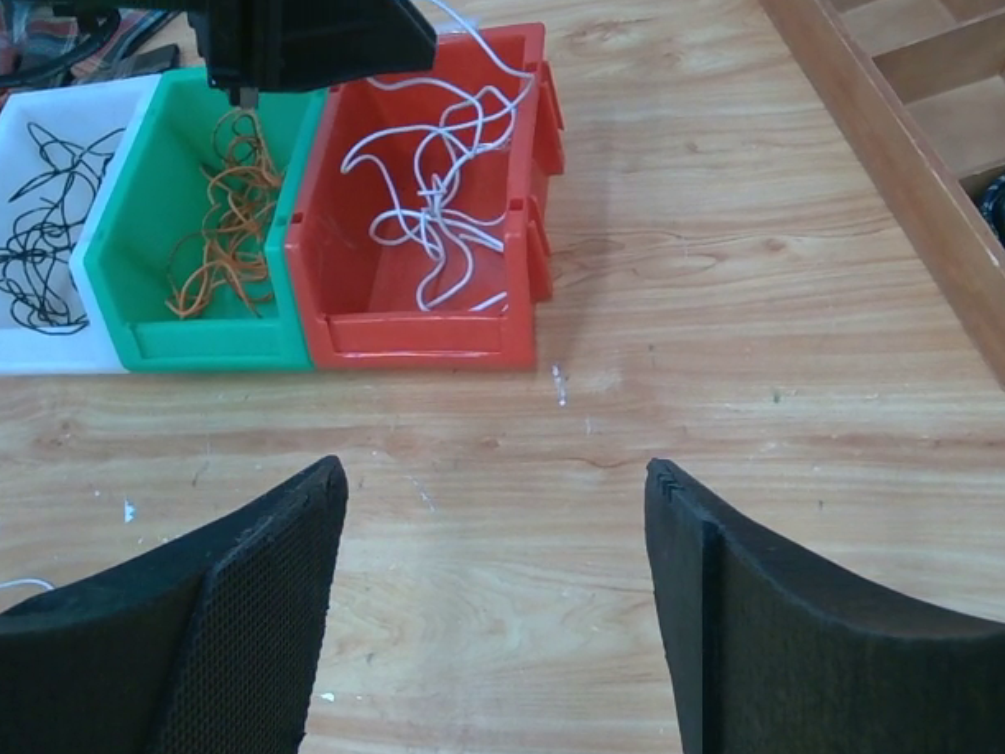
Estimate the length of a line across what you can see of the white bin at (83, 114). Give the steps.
True span ~ 18.7 cm
Edge pixels: (14, 374), (47, 89)
Span in the image = sqrt((47 - 14)**2 + (374 - 89)**2) = 287 px
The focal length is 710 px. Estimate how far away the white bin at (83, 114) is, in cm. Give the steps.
Distance = focal length * true span / span in the image = 710 * 18.7 / 287 = 46.3 cm
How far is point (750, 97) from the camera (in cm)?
42.1
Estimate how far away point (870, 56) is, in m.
0.353
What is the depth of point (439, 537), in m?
0.349
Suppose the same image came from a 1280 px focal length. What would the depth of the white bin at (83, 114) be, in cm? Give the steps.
Distance = focal length * true span / span in the image = 1280 * 18.7 / 287 = 83.4 cm
